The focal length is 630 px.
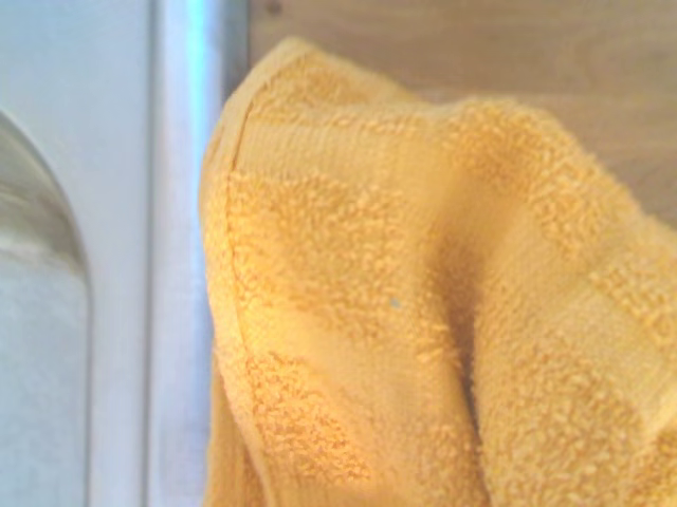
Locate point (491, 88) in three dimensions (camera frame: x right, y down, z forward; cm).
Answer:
(4.6, -5.4, 20.2)

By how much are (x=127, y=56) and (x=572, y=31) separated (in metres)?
0.14

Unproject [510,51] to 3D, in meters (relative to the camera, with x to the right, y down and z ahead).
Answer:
(0.052, -0.065, 0.202)

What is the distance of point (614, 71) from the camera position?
205 mm

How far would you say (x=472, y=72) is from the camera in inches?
7.96

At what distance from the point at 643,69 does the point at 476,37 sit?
0.06 meters

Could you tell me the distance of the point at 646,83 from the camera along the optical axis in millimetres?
206

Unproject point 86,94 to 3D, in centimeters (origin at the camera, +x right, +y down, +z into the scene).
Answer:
(-7.6, -4.7, 18.6)

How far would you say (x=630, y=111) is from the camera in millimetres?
206

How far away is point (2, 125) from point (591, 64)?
182 millimetres

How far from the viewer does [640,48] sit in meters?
0.21

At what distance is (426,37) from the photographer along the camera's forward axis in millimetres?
201

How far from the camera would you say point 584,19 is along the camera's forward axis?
0.669ft

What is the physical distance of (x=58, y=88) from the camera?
18.8 centimetres

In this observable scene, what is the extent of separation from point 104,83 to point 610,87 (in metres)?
0.16

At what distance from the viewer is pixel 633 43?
0.674 ft
